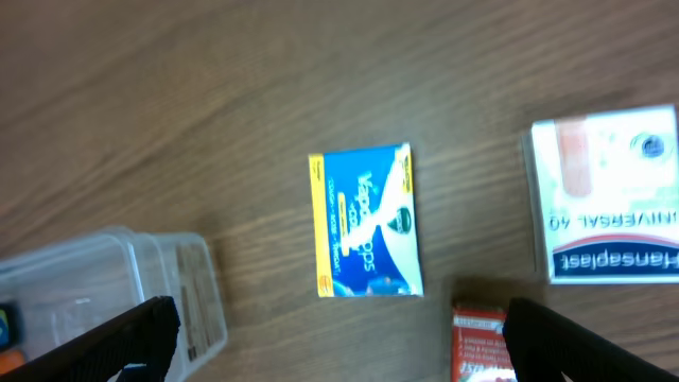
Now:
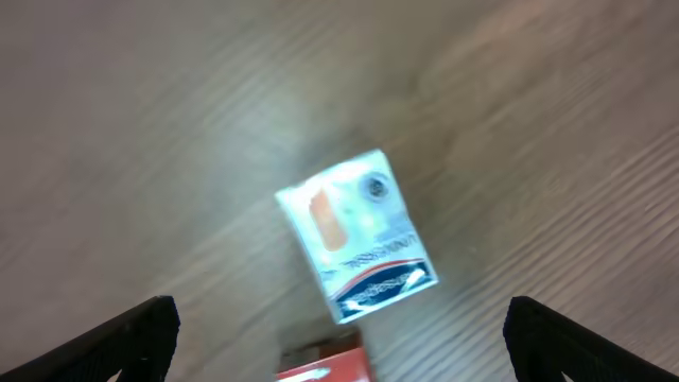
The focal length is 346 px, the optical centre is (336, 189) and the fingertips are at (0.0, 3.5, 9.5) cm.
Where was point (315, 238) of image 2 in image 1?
[555, 176]
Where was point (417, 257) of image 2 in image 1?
[674, 241]
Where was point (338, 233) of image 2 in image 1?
[584, 181]
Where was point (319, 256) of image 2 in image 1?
[552, 197]
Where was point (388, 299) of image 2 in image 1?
[620, 276]
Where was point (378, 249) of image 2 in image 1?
[627, 215]
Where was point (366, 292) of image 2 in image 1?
[595, 257]
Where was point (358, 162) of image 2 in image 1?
[632, 115]
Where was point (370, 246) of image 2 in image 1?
[619, 209]
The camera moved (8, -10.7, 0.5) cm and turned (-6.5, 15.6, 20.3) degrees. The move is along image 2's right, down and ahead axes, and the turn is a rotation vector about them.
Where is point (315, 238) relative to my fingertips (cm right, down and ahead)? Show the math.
Match in image 1: (555, 176)
Lens distortion: small
Without the rotation = (555, 176) rotated by (6.5, -15.6, -20.3) degrees = (422, 88)
Parallax in y = 88 − 238 = -150 px
Pixels from centre = 88 − 189 = -101 px
Depth = (focal length × move down − pixels from centre × move ahead) / parallax = (346 × (-10.7) − (-101) × 0.5) / (-150) = (-3702.2 − (-50.5)) / (-150) = -3651.7 / (-150) = 24.3 cm
Right of the camera = (x − centre x) × depth / focal length = (315 − 336) × 24.3 / 346 = -1.5 cm
Down from the camera = (y − centre y) × depth / focal length = (238 − 189) × 24.3 / 346 = 3.4 cm
Offset = (right, down, depth) − fingertips = (-1.5, 3.4, 24.3) − (0.0, 3.5, 9.5) = (-1.5, -0.1, 14.8) cm
Is that point where the fingertips would close? no
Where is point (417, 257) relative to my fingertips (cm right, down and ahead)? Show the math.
Match in image 1: (674, 241)
Lens distortion: small
Without the rotation = (674, 241) rotated by (6.5, -15.6, -20.3) degrees = (520, 112)
Parallax in y = 112 − 257 = -145 px
Pixels from centre = 112 − 189 = -77 px
Depth = (focal length × move down − pixels from centre × move ahead) / parallax = (346 × (-10.7) − (-77) × 0.5) / (-145) = (-3702.2 − (-38.5)) / (-145) = -3663.7 / (-145) = 25.3 cm
Right of the camera = (x − centre x) × depth / focal length = (417 − 336) × 25.3 / 346 = 5.9 cm
Down from the camera = (y − centre y) × depth / focal length = (257 − 189) × 25.3 / 346 = 5.0 cm
Offset = (right, down, depth) − fingertips = (5.9, 5.0, 25.3) − (0.0, 3.5, 9.5) = (5.9, 1.5, 15.8) cm
Is that point where the fingertips would close? no
